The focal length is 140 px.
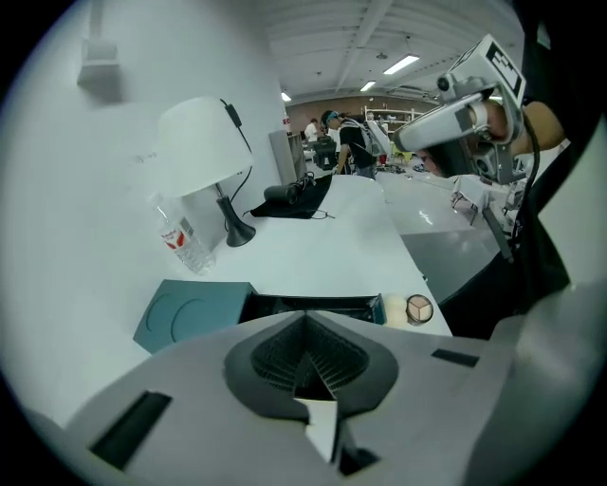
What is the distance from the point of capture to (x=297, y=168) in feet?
4.41

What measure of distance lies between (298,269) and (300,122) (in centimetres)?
511.4

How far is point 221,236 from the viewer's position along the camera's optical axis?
45.4 cm

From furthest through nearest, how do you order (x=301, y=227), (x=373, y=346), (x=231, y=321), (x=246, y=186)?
(x=246, y=186), (x=301, y=227), (x=231, y=321), (x=373, y=346)

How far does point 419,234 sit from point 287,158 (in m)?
1.52

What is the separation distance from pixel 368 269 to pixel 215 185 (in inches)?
16.05

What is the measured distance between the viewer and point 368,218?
1.278 ft

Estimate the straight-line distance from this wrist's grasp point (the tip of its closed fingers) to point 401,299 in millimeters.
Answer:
169

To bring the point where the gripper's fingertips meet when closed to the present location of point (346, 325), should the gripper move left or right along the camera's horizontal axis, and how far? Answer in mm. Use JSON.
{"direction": "right", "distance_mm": 21}

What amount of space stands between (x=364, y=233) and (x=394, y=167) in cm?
416.4

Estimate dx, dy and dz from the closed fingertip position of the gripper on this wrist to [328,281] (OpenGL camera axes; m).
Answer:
(0.042, -0.020, -0.160)

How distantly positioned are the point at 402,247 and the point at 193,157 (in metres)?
0.47

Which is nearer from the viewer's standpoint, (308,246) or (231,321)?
(231,321)

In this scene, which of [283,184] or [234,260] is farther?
[283,184]

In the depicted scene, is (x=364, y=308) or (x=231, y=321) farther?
(x=364, y=308)

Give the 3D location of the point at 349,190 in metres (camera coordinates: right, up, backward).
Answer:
(0.189, 0.217, -0.545)

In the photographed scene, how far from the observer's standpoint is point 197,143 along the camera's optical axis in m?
0.19

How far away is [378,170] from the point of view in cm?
325.6

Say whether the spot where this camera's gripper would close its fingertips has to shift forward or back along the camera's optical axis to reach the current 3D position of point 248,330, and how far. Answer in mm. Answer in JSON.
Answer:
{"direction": "back", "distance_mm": 34}

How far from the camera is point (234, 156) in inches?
9.48

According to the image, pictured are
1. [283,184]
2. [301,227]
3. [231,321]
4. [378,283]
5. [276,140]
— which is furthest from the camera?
[283,184]

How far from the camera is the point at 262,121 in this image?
0.77m

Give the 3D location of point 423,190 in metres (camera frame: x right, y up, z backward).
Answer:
(2.383, 1.059, -2.237)

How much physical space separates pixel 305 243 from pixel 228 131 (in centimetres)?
30.6

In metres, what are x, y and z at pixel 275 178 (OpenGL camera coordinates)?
(-0.205, 0.484, -1.002)

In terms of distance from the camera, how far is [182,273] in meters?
0.30

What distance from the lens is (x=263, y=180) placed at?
0.80 m
